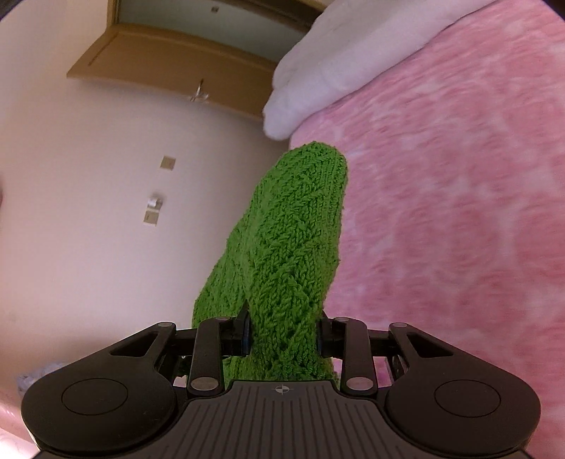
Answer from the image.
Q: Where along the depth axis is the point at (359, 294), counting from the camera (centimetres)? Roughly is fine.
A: 51 cm
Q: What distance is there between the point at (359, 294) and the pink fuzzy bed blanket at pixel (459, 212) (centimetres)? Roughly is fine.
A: 26 cm
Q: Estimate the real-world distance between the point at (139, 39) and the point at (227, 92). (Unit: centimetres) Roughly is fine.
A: 83 cm
